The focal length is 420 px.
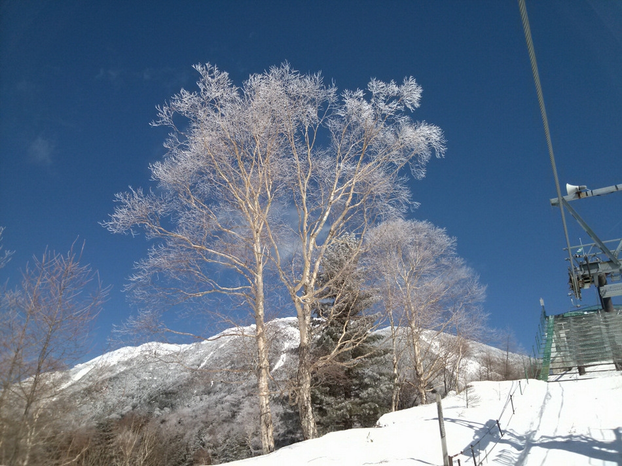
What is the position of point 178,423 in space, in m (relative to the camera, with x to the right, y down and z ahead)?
(-10.57, 15.17, 33.72)

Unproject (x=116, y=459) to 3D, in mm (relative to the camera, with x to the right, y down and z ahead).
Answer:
(-11206, 13052, 24328)

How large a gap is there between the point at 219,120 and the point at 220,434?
26470 mm

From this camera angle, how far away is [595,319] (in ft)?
82.6

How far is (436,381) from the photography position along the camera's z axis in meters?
36.7

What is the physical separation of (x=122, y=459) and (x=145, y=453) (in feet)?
4.45

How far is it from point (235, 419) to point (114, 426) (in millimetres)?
10803

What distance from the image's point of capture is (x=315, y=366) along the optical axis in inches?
500

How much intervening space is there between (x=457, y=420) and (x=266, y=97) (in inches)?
479

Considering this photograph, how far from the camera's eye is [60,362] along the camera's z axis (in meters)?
7.86

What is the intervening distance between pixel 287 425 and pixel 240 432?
7.11 metres

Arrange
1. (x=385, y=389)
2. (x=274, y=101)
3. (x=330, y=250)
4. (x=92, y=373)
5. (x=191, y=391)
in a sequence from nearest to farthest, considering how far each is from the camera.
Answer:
(x=92, y=373)
(x=274, y=101)
(x=330, y=250)
(x=385, y=389)
(x=191, y=391)

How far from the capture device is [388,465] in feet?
30.3

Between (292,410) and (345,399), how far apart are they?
413cm

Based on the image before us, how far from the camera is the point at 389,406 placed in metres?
23.5

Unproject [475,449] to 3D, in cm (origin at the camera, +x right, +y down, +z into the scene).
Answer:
(396, 521, 1017)

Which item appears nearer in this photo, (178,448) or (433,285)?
(433,285)

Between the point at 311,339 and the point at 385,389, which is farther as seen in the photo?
the point at 385,389

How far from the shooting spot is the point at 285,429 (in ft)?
87.8

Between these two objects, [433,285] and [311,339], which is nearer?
[311,339]

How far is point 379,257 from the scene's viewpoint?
23.1 metres

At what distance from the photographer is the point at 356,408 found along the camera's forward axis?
858 inches

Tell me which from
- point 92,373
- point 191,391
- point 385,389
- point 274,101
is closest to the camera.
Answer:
point 92,373
